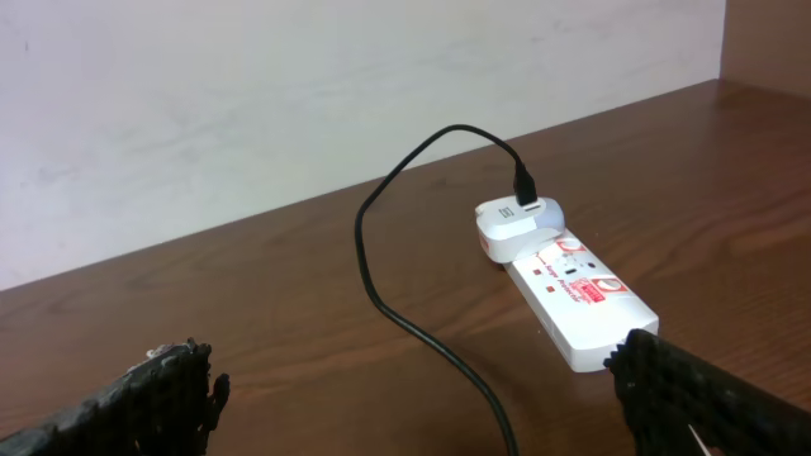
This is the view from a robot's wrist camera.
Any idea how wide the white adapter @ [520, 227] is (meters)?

0.051

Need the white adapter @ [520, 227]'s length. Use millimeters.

72

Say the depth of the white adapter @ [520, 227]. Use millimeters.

334

